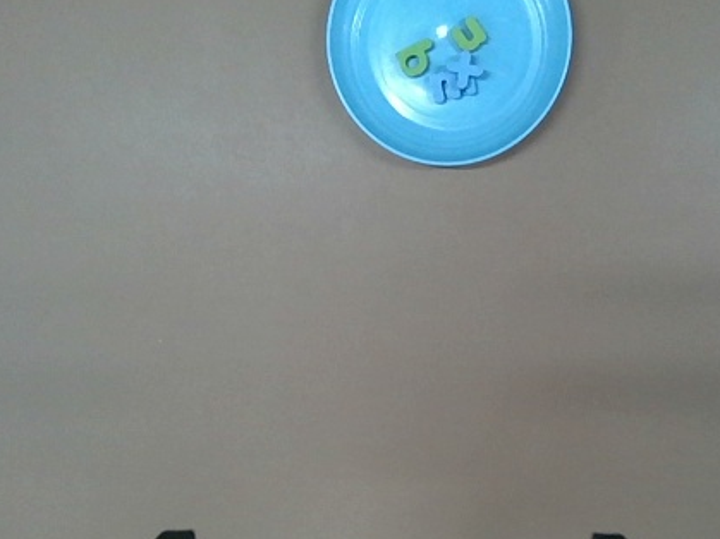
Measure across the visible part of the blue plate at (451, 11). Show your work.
True size: about 19.9 cm
Edges: (327, 37), (571, 37)
Size in the image = 571 - 327 = 244 px
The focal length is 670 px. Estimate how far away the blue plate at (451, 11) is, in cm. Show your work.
Depth = focal length * true size / size in the image = 670 * 19.9 / 244 = 54.6 cm
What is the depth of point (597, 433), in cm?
61.5
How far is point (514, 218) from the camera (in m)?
0.585
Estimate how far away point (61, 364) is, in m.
0.628
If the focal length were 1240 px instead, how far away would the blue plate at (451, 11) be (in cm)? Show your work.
Depth = focal length * true size / size in the image = 1240 * 19.9 / 244 = 101.1 cm
